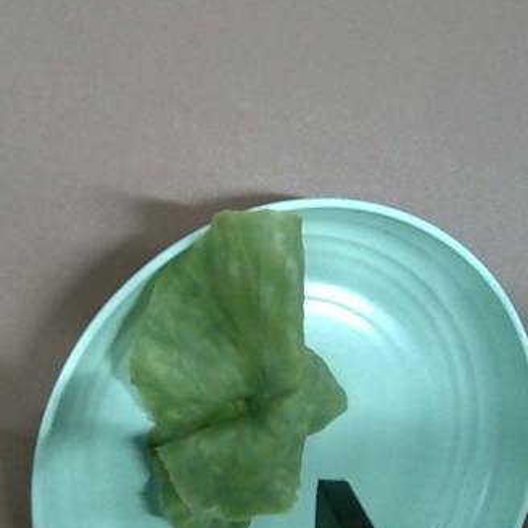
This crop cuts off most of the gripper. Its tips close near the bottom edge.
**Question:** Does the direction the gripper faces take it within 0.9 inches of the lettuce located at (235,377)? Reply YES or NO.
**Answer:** NO

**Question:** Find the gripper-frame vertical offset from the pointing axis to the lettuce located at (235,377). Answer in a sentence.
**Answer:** The gripper's vertical error to the lettuce located at (235,377), expressed in its own frame, is 0.9 inches up.

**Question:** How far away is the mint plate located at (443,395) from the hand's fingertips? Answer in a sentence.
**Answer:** The fingertips are 5.9 inches from the mint plate located at (443,395).

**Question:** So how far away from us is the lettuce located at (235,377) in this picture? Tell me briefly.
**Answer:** Roughly 8.1 inches.

